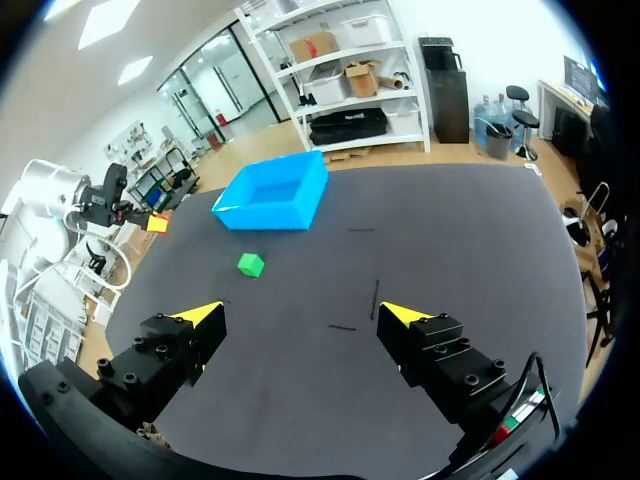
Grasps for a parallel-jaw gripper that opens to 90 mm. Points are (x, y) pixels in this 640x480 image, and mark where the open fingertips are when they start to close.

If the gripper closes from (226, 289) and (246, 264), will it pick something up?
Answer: No

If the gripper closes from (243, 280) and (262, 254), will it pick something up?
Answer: Yes

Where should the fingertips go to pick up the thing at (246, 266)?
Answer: [[249, 286], [258, 251]]

